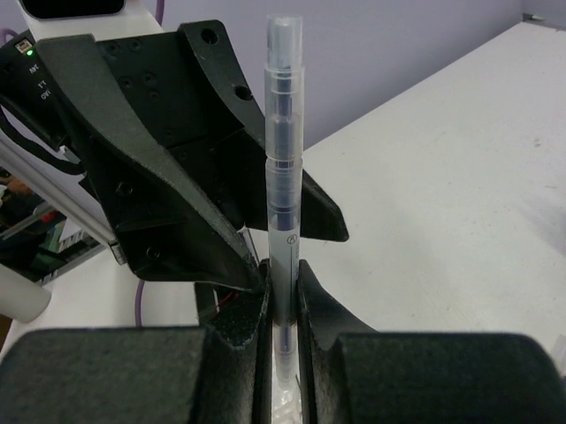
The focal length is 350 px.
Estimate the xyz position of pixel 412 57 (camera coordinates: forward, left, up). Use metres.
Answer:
(0.739, -0.262, 0.342)

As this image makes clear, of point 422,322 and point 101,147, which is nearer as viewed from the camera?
point 101,147

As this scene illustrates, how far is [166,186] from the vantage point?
0.117 m

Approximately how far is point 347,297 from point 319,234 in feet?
1.226

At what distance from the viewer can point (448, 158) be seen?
56.0 cm

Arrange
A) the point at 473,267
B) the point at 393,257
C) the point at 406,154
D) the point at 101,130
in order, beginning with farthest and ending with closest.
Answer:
the point at 406,154
the point at 393,257
the point at 473,267
the point at 101,130

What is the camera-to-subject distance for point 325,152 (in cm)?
71.1

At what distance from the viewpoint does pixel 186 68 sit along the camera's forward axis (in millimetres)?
162

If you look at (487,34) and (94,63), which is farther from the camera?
(487,34)

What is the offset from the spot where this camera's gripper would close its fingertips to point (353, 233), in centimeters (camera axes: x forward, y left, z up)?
(39.5, -10.0, -0.8)

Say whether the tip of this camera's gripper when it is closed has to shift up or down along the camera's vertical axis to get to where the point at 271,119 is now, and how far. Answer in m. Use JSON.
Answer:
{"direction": "up", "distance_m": 0.045}

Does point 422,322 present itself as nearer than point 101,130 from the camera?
No

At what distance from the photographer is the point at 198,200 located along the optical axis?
11.6cm

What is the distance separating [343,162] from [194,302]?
14.61 inches

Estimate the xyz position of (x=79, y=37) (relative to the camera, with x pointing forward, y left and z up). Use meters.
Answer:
(0.132, 0.081, 0.069)

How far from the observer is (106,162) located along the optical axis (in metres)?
0.129

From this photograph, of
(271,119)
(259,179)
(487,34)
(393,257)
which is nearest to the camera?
(271,119)

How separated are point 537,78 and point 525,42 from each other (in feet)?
0.426

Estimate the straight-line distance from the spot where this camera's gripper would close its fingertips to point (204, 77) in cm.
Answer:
8.8

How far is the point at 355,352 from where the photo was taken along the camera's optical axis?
0.033m

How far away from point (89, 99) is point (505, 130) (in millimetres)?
602

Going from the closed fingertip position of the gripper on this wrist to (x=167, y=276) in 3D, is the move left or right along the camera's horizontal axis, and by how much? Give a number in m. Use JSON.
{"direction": "left", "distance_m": 0.049}

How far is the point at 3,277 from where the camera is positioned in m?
0.712

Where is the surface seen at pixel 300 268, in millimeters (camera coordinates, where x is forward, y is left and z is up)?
(127, -4, -19)

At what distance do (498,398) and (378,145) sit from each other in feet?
2.168

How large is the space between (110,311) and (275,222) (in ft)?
2.235

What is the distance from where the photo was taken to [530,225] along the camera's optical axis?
430mm
